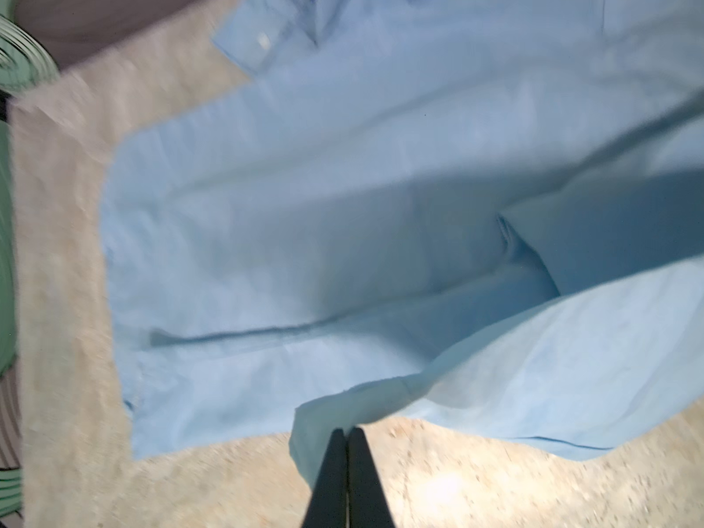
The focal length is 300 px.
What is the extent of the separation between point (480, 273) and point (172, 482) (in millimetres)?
358

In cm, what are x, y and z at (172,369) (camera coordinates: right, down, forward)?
(-19.3, 10.6, 31.0)

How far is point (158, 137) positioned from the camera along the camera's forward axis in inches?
13.93

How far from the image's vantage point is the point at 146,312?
1.070 feet

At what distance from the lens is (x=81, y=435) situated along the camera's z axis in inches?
12.81

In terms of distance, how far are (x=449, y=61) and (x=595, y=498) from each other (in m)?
0.358

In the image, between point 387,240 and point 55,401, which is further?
point 55,401

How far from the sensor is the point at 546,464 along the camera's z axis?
0.230m

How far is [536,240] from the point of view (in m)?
0.244

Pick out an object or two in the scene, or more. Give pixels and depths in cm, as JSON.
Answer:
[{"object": "buttoned cuff", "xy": [260, 41], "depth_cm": 33.7}]

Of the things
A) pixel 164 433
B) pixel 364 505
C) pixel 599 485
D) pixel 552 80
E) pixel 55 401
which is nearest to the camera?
pixel 364 505

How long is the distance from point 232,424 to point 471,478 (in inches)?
8.70

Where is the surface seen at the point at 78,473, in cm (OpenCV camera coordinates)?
(-31.0, 22.1, 32.0)

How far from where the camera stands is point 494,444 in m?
0.238

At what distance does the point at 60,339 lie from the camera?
1.145 ft

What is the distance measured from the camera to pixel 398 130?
289 millimetres

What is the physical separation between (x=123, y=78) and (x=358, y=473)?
0.506m

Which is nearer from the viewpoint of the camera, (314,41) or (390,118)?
(390,118)
